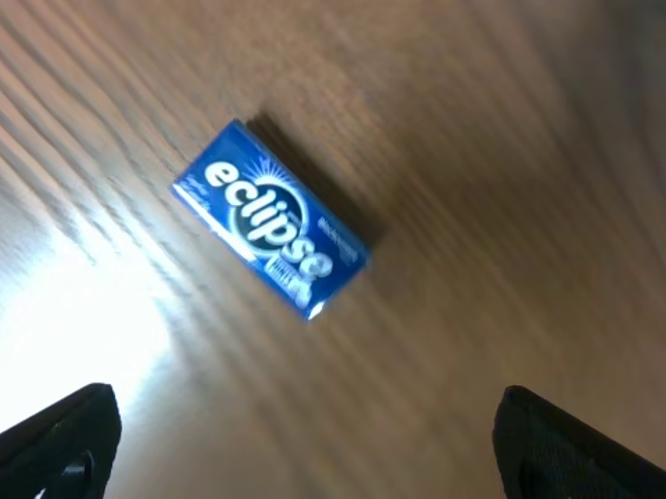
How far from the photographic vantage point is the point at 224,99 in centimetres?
19.0

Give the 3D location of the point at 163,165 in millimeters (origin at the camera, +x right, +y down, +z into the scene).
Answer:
(-74, -37, 192)

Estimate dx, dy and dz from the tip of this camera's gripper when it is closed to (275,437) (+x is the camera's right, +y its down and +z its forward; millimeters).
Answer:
(-21, 56, 119)

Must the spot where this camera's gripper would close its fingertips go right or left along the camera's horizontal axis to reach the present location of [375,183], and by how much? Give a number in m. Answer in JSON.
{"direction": "right", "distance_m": 0.025}

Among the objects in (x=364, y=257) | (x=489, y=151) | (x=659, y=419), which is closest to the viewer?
(x=364, y=257)

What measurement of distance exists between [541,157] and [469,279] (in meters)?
0.06

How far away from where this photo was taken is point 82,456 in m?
0.08

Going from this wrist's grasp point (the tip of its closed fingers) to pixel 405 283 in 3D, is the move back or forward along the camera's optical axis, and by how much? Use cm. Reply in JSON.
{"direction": "forward", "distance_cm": 11.2}

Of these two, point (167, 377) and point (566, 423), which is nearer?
point (566, 423)

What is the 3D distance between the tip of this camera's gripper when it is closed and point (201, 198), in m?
0.10

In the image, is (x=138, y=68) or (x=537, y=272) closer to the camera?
(x=138, y=68)

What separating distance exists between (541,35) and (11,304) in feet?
0.86

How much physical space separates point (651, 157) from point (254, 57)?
178 mm

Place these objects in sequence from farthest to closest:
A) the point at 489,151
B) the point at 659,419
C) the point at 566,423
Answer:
the point at 659,419 → the point at 489,151 → the point at 566,423

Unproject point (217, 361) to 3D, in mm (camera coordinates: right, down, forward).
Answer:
(-54, 52, 207)

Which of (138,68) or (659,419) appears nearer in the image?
(138,68)

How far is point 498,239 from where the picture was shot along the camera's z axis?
20.7 cm

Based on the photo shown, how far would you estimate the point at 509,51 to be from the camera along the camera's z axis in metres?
0.20

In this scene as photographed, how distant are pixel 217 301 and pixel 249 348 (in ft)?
0.09

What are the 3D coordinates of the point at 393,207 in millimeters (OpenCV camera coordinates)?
(26, -19, 201)

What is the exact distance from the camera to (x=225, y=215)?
17.3 cm

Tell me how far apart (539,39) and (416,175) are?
7.6cm

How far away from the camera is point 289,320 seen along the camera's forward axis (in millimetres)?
206

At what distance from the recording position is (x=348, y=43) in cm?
19.0

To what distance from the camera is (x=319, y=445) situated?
0.708ft

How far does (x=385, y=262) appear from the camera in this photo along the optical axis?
0.20m

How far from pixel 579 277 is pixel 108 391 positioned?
0.20 metres
